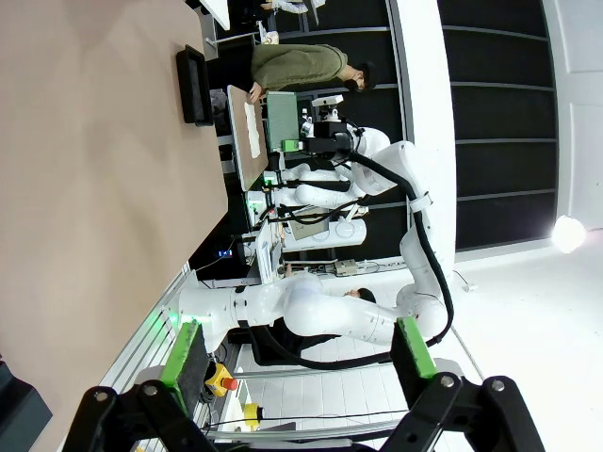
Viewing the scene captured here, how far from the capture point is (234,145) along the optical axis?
178.2cm

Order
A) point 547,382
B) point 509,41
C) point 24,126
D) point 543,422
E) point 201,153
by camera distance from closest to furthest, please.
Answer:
point 24,126 < point 201,153 < point 543,422 < point 547,382 < point 509,41

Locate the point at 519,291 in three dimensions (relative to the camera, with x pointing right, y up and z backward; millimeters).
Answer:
(3036, -837, -4023)

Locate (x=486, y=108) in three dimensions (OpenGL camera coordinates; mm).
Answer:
(2834, 1870, -4454)

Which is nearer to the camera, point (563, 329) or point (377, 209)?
point (563, 329)

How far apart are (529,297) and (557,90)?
11.645 ft

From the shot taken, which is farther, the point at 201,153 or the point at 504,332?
the point at 504,332

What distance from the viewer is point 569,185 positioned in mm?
4474

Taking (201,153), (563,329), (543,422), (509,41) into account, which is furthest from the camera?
(509,41)

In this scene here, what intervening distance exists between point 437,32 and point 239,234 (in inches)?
163.49

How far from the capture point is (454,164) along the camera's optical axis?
4563mm

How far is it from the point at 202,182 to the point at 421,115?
168.77 inches

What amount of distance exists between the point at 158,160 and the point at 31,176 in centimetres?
31.0

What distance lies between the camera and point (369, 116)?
4.576 meters

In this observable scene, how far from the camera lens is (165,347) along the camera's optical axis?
2.463ft

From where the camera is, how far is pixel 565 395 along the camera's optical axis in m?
2.315

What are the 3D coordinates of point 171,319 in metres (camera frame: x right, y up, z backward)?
(-0.324, -0.220, -0.790)

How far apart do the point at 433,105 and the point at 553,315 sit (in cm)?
323.7

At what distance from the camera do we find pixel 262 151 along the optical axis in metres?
2.619

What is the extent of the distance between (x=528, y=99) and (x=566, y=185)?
1.607 meters

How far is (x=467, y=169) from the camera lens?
4.744 metres

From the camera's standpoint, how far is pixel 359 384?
3.150 metres

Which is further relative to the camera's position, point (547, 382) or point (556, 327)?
point (556, 327)
